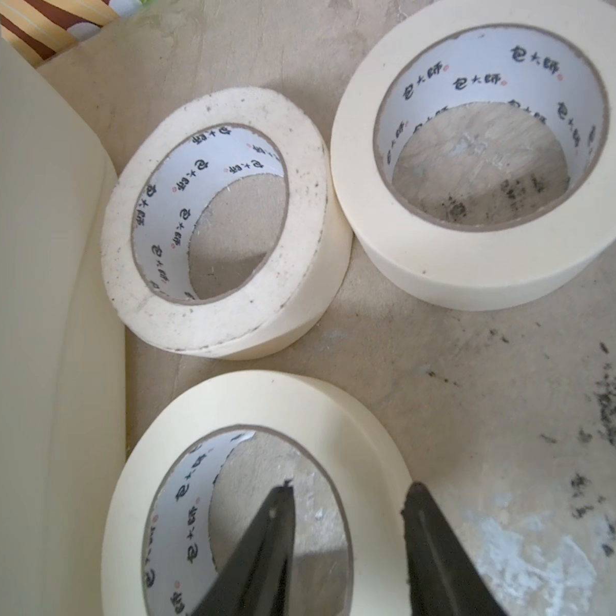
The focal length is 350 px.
Operator: Say whether the arm needs to shift left or right to align with the tape roll near <239, 133>.
A. left
B. right
Robot: A
Operator: From the end effector's own viewpoint, up or down to point at the tape roll near <239, 133>?
A. up
B. down
Robot: A
Operator: How far should the end effector advance along its axis to be level with the tape roll near <239, 133>?
A. 11.6 cm
B. 7.2 cm
Robot: A
